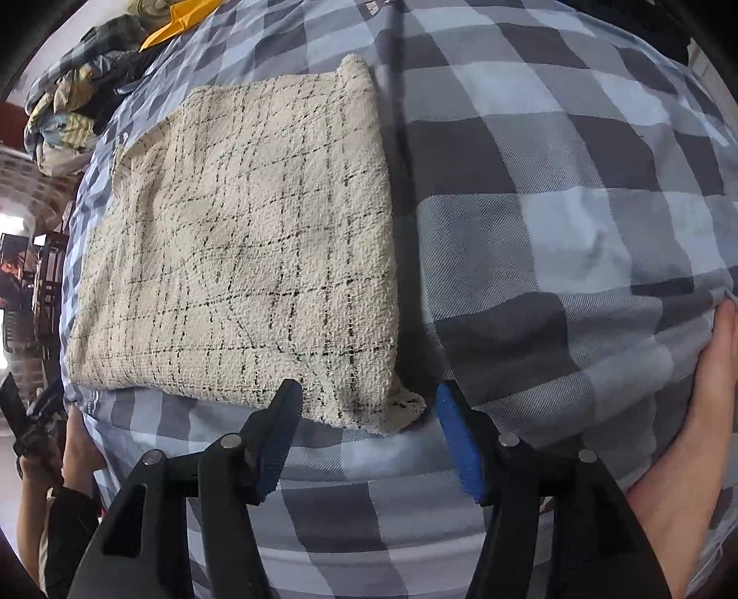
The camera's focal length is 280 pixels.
The depth of the blue-and-grey checked bed cover near (554, 207) is 13.6 centimetres.
In the comparison between the spot at (551, 361) and the spot at (410, 194), the closer to the camera is the spot at (551, 361).
Of the spot at (146, 247) and the thin black grid near (241, 240), the more distant from the viewpoint is the spot at (146, 247).
The distance separating the blue-and-grey checked bed cover near (554, 207) and the thin black grid near (241, 240) is roughly 19.5 centimetres.
Of the spot at (473, 544) and the spot at (188, 243), the one in front from the camera's view is the spot at (473, 544).
From the viewpoint of this photo, the spot at (380, 108) is 16.3 centimetres away.
The distance of the spot at (473, 544) from the spot at (380, 108) is about 29.7 centimetres.
